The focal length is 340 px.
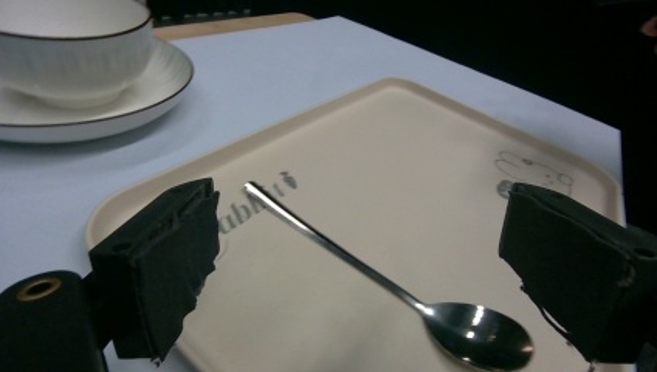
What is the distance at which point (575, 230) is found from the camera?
0.071m

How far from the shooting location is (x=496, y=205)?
274mm

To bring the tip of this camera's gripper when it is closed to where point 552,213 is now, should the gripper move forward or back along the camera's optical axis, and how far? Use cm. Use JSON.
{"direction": "back", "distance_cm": 3.7}

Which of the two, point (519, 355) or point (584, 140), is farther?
point (584, 140)

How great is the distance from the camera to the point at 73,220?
185mm

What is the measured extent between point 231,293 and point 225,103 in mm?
204

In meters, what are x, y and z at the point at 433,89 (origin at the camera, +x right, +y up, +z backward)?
(0.141, 0.132, -0.455)

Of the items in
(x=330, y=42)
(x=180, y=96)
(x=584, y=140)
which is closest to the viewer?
(x=180, y=96)

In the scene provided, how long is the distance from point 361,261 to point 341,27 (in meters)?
0.519

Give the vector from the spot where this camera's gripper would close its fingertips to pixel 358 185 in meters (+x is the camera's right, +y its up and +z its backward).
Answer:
(0.013, 0.008, -0.145)

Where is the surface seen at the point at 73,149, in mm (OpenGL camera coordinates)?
(-174, 25, -228)

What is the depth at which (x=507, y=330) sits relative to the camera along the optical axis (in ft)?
0.570

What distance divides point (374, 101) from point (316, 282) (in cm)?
25.3

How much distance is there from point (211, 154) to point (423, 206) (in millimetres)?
159

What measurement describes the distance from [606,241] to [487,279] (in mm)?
160

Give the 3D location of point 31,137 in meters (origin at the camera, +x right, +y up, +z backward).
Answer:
(-0.177, 0.029, -0.199)

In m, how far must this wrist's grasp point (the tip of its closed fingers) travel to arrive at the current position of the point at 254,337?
0.086

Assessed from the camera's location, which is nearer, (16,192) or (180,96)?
(16,192)

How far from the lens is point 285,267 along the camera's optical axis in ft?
0.614

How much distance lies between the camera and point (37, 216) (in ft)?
0.600

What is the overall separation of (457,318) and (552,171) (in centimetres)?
23.8

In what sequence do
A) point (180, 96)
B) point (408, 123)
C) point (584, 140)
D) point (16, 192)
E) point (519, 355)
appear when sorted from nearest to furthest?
point (519, 355) < point (16, 192) < point (180, 96) < point (408, 123) < point (584, 140)

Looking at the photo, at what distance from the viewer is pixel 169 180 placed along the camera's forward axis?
0.211 metres

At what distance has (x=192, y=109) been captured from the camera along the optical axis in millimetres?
296

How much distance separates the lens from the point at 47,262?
16.4 cm

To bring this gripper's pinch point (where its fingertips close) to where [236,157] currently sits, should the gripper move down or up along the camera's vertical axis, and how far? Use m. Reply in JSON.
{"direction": "up", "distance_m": 0.029}

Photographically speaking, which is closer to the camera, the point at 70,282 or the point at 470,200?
the point at 70,282
